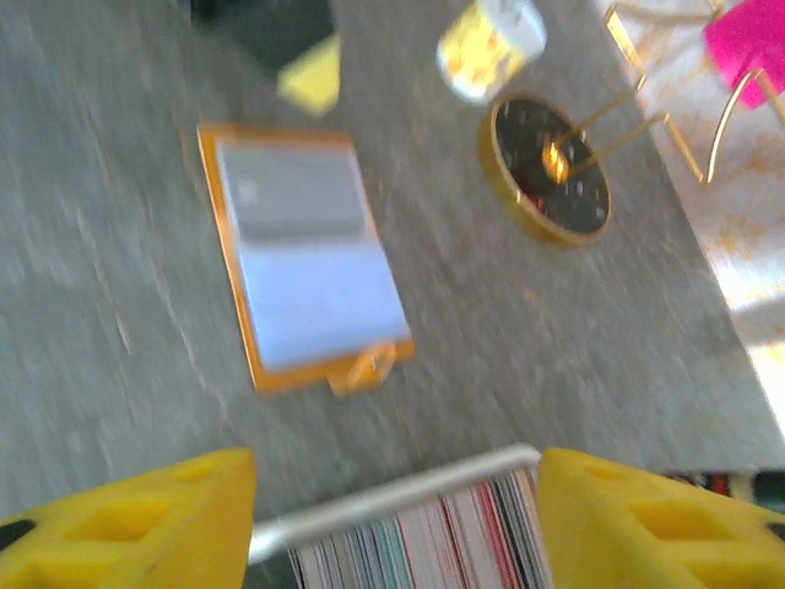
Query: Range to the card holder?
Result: 27.9 centimetres or so.
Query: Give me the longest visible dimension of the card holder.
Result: around 17.6 centimetres
